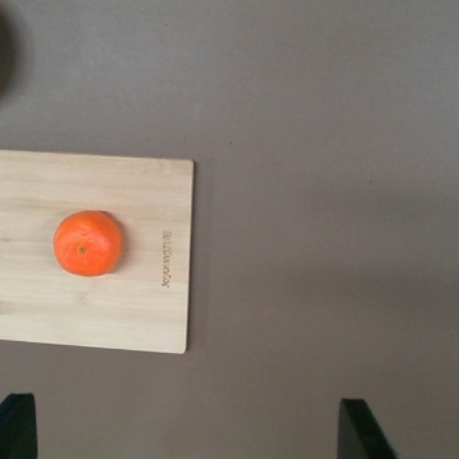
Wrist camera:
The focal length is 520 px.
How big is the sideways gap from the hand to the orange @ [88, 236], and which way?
left by 13.3 cm

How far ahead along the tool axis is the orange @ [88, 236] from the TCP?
around 39.3 cm

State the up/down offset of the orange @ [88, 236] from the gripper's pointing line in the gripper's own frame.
up by 2.4 cm

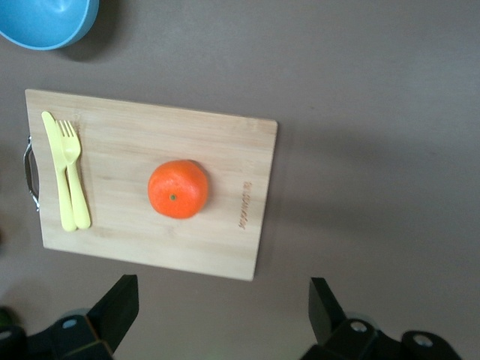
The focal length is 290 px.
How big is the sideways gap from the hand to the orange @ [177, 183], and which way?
left by 6.6 cm

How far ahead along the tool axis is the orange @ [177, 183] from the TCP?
around 18.2 cm

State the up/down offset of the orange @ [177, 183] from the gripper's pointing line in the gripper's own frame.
up by 4.6 cm

